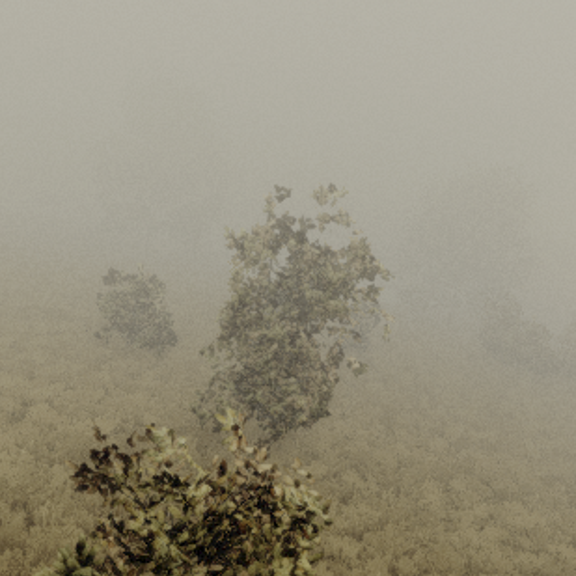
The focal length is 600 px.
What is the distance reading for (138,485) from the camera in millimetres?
6417

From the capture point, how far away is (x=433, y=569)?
11.7m

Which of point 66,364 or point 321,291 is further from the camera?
point 66,364

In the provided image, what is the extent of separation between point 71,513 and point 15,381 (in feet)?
19.0

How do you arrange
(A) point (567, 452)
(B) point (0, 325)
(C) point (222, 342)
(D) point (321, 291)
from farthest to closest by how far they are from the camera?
(A) point (567, 452) → (B) point (0, 325) → (C) point (222, 342) → (D) point (321, 291)

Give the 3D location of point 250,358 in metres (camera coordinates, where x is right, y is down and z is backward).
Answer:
(-0.86, 1.57, -14.25)

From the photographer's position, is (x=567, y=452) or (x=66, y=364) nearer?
(x=66, y=364)

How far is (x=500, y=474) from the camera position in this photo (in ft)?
58.5

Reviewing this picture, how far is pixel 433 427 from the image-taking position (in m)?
21.3

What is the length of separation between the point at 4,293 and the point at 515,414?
73.7 feet

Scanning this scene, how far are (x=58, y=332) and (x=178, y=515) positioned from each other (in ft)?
59.0

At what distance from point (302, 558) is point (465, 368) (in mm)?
29175

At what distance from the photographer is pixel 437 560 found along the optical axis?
11.9m

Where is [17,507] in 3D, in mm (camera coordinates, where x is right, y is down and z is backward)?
(-4817, 3837, -11292)

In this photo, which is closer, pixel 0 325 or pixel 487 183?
pixel 0 325

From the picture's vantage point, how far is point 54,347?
20.2 metres

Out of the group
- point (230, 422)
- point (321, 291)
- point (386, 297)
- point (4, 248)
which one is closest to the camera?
point (230, 422)

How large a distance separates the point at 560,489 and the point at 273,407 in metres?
9.71

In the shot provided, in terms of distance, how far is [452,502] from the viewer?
1595cm

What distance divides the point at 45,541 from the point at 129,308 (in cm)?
1298
